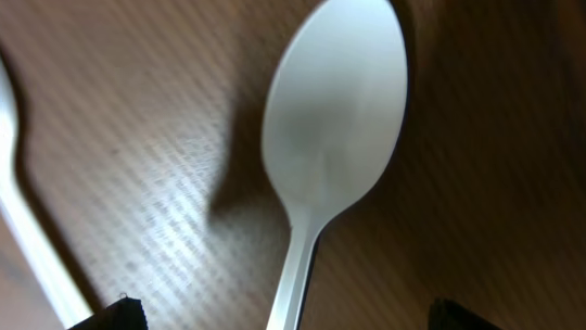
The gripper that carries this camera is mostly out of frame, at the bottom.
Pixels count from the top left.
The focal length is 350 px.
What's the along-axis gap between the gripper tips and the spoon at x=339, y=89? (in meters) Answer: 0.04 m
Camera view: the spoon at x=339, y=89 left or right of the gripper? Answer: right
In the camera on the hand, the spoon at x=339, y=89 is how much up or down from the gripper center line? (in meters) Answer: up: 0.05 m
